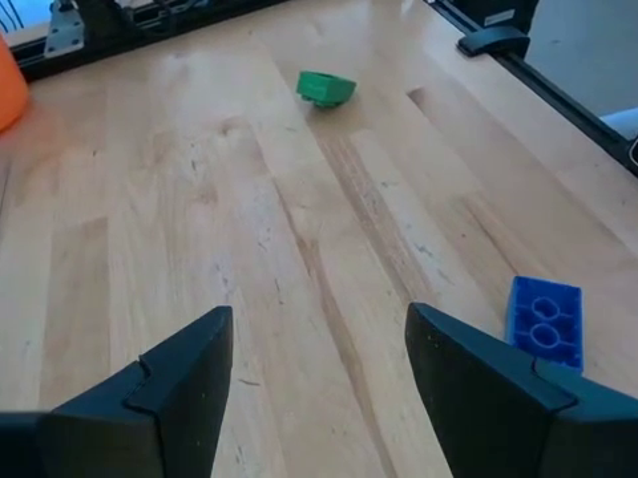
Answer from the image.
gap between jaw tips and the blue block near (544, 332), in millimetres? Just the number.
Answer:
167
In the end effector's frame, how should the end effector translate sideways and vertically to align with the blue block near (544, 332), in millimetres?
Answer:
right: 125 and down: 61
